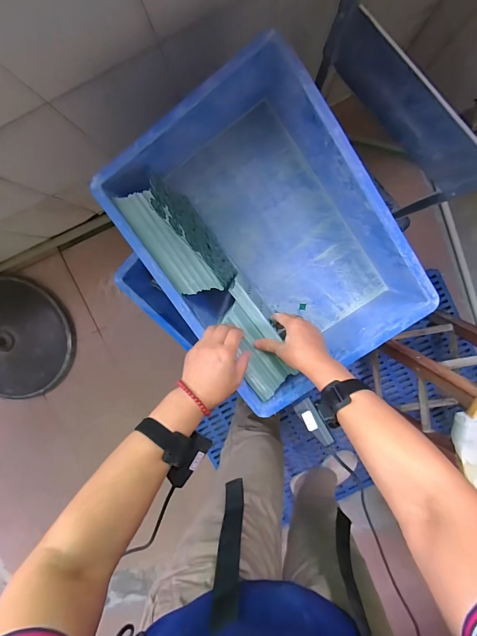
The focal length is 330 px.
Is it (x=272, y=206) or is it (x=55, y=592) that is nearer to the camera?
(x=55, y=592)

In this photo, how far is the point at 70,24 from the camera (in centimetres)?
44.3

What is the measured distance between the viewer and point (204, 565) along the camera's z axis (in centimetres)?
47.8

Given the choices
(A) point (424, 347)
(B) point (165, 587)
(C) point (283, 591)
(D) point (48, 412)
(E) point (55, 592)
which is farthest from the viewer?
(D) point (48, 412)

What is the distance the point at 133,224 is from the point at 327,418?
405 millimetres

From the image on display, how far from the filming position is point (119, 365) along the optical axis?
1.24 meters

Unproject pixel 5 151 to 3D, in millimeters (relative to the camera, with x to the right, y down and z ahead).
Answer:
(-432, -308, 617)

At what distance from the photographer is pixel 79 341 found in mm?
1261

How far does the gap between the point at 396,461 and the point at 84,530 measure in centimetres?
31.8

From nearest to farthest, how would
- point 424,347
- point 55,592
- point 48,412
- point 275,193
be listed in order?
1. point 55,592
2. point 275,193
3. point 424,347
4. point 48,412

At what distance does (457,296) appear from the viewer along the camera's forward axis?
113.5 centimetres

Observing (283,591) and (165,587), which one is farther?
(165,587)

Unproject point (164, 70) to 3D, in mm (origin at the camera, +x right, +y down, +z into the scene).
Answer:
(-121, -405, 547)

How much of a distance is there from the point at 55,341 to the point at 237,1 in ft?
3.69

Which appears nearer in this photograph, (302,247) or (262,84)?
(262,84)

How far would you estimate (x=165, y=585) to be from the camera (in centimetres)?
47.2

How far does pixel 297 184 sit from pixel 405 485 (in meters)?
0.53

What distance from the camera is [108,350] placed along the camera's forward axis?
1246 mm

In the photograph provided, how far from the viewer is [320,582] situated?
0.50 metres

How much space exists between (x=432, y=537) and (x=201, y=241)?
1.591 feet

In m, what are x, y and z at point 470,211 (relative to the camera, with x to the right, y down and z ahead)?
(0.853, -0.392, 1.227)

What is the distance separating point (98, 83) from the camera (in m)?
0.54

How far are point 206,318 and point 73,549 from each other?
371mm
